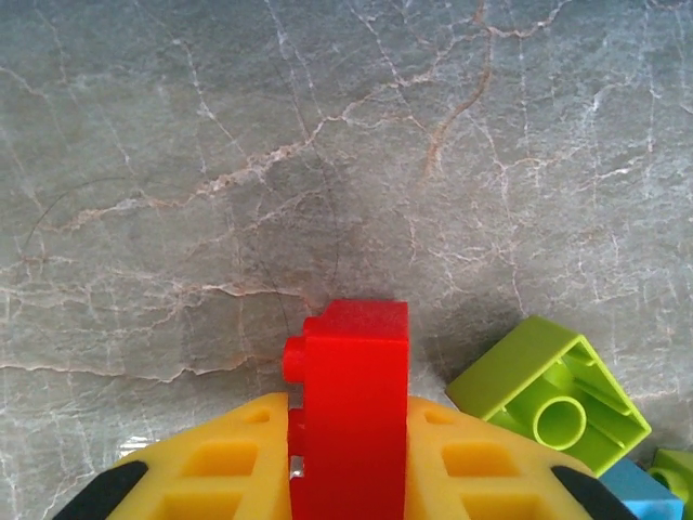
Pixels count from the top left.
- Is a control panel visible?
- No
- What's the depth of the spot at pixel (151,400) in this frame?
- Around 10.6 cm
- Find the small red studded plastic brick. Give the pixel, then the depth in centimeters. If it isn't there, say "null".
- (349,421), 7.7 cm
